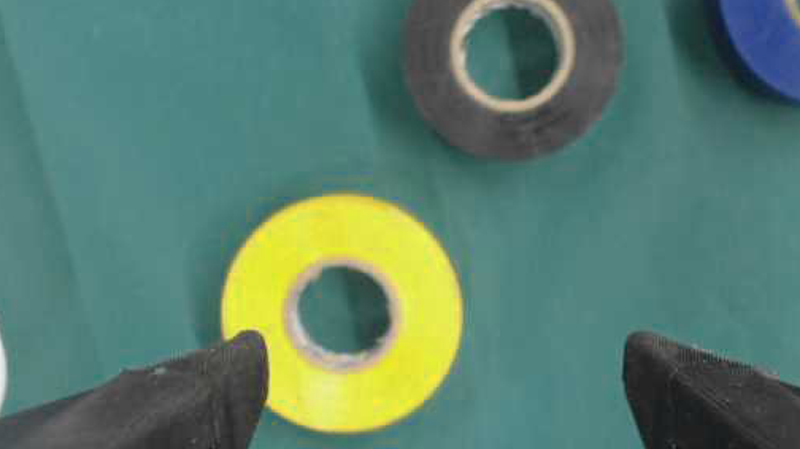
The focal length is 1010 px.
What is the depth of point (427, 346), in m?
0.317
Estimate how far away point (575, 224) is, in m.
0.332
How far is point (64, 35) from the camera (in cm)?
32.0
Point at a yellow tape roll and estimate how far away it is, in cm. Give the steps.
Location: (324, 391)
Edges: (283, 211), (408, 413)
Apparent span = sqrt((408 - 283)^2 + (413 - 211)^2) = 238 px
True span: about 7.4 cm
Distance from the camera = focal length * true span / apparent span = 1010 * 7.4 / 238 = 31.4 cm
